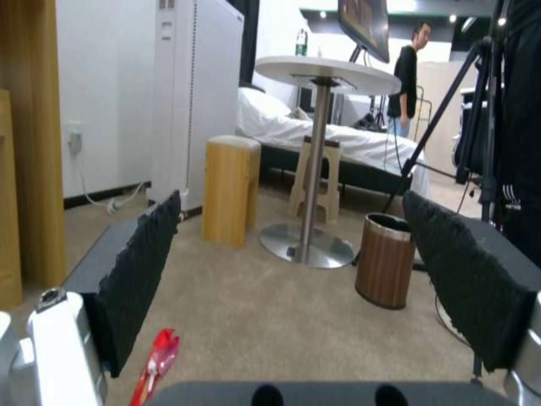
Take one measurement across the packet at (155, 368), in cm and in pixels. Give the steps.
Actual size ≈ 5.6 cm
Endpoints: (145, 365), (166, 373)
Size in the image = √((166 - 145)² + (373 - 365)²) = 22 px
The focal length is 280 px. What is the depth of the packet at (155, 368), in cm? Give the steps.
Distance = focal length × actual size / size in the image = 280 × 5.6 / 22 = 71.3 cm
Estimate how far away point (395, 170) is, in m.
2.344
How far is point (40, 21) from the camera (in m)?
0.758
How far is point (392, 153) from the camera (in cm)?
234.2
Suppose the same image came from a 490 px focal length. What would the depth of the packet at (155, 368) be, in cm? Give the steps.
Distance = focal length × actual size / size in the image = 490 × 5.6 / 22 = 124.7 cm
